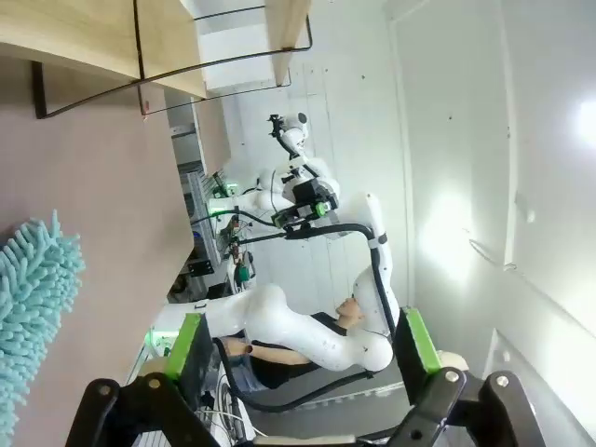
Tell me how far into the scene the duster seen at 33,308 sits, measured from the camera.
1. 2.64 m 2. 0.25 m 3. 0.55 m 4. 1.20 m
2

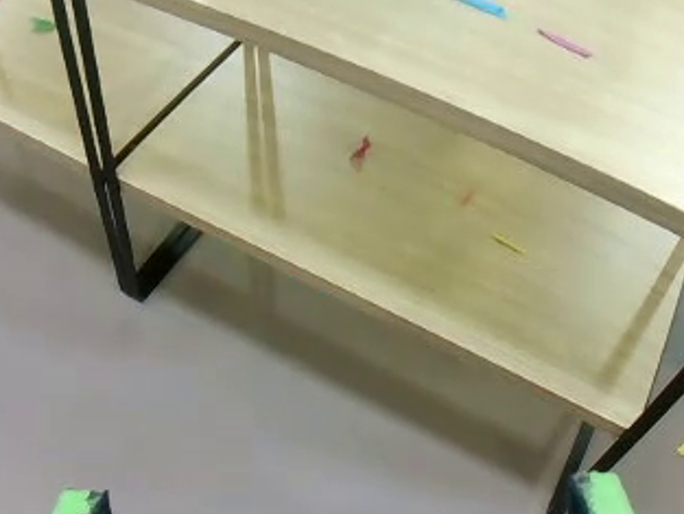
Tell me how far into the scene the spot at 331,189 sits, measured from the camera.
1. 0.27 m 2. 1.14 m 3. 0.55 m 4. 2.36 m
3

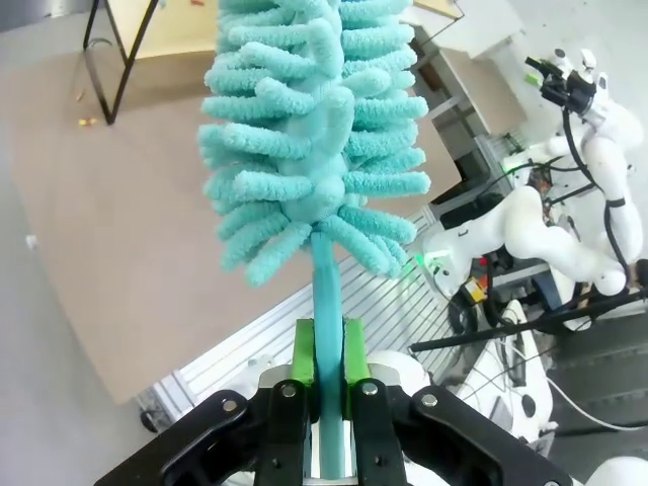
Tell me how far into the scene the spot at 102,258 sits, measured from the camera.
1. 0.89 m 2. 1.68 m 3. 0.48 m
3

